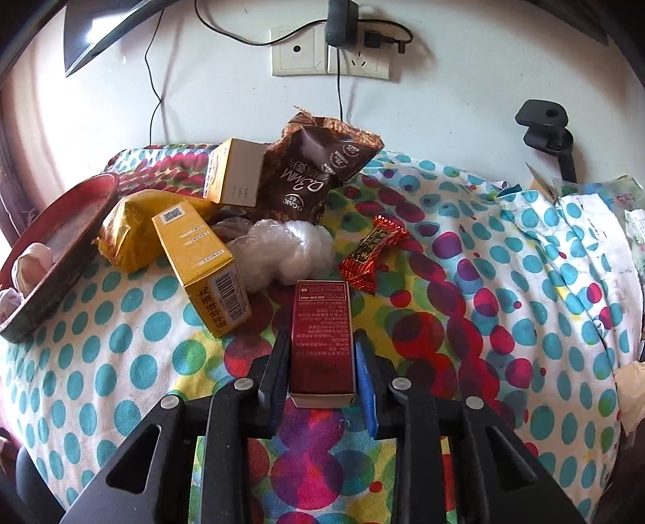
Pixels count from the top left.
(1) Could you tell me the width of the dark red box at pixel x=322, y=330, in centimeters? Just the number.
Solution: 2.8
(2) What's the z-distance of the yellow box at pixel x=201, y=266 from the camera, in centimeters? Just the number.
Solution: 11.2
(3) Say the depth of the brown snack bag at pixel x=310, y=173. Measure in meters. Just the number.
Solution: 0.193
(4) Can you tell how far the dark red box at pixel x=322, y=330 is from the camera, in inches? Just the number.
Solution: 4.4
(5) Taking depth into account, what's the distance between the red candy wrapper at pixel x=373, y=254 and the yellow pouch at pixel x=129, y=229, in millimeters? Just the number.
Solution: 182
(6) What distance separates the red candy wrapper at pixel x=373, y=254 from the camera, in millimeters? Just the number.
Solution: 162
